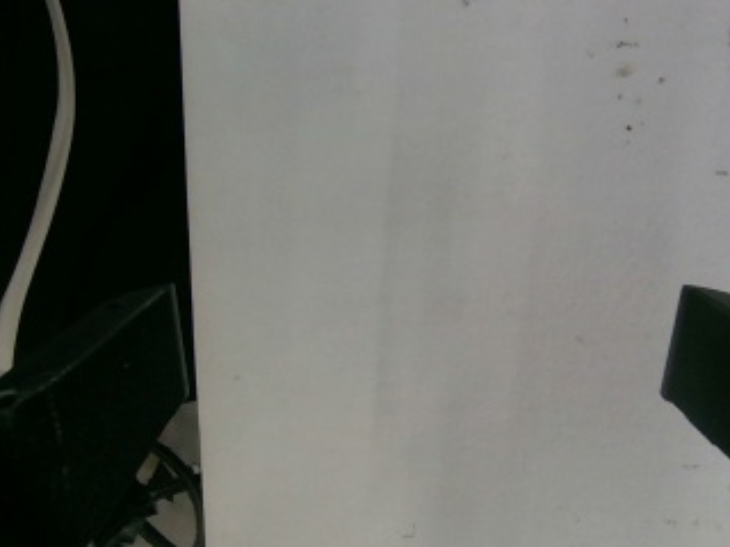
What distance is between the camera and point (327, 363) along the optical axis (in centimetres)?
22.4

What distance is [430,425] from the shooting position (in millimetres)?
222

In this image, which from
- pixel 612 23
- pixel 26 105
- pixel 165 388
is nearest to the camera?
pixel 165 388

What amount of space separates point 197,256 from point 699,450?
23.6 cm

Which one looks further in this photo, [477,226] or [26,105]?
[26,105]

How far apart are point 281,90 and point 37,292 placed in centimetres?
21.1

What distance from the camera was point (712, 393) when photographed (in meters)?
0.084

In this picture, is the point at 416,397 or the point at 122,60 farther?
the point at 122,60

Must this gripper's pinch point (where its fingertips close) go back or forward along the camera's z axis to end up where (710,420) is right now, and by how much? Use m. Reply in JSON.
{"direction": "back", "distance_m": 0.027}

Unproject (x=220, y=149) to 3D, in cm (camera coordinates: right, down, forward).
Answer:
(-6.3, -5.4, 21.6)

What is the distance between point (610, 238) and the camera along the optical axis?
7.97 inches

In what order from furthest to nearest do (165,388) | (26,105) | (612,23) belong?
1. (26,105)
2. (612,23)
3. (165,388)

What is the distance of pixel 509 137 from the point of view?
20.2cm

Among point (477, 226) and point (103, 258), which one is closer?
point (477, 226)

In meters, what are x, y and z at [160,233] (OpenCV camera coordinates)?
(-0.129, -0.025, 0.315)

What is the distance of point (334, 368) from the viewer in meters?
0.224

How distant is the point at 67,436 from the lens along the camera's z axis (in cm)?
6.6

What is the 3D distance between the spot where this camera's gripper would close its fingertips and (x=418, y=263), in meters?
0.102

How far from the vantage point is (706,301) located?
0.084m

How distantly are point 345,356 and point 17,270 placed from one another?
21.5 centimetres

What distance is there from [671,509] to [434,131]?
0.641 feet

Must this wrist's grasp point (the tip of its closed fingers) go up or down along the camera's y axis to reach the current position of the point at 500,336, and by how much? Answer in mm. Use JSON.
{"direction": "down", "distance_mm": 21}

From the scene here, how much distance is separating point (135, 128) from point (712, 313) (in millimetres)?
317

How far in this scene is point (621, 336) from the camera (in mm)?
207

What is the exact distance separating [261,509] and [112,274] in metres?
0.174

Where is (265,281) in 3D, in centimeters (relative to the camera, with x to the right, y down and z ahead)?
(-4.4, 0.3, 22.2)

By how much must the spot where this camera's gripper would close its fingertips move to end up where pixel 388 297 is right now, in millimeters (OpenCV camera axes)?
(-1, 4, 104)
